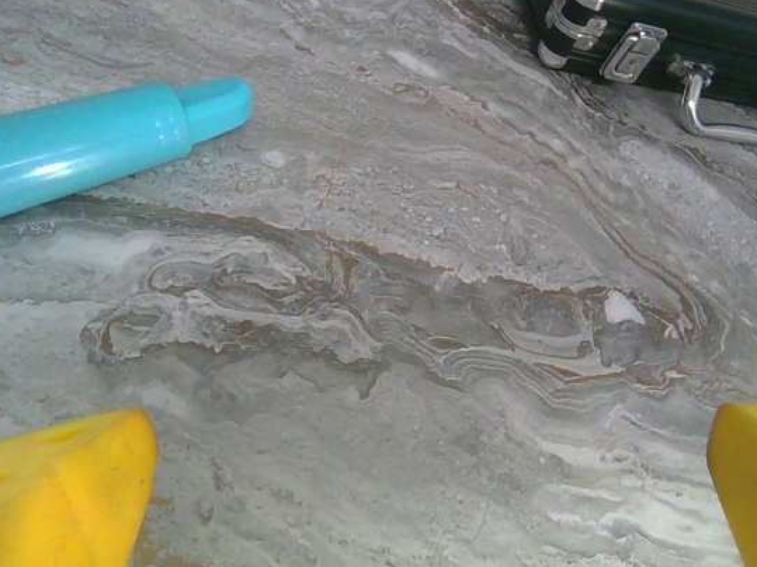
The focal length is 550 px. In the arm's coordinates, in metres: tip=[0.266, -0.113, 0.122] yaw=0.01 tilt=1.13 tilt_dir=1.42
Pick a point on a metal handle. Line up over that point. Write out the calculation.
Metal handle: pixel (697, 75)
Where the gripper would land: (322, 537)
Gap right in the picture ≈ 0.205 m
Gap up in the picture ≈ 0.268 m
Picture right, in the arm's axes = (cos(yaw), sin(yaw)) = (cos(0.01), sin(0.01)) = (1.000, 0.010)
Picture up, in the arm's axes = (-sin(yaw), cos(yaw)) = (-0.010, 1.000)
Move = gap right × picture right + gap up × picture up = 0.205 × (1.000, 0.010) + 0.268 × (-0.010, 1.000) = (0.202, 0.270) m
Goal = tip + move = (0.266, -0.113) + (0.202, 0.270) = (0.468, 0.157) m
Length of the move = √(0.202² + 0.270²) = 0.337 m
Lined up before moving (within 0.02 m)? 0.337 ≥ 0.02, so no
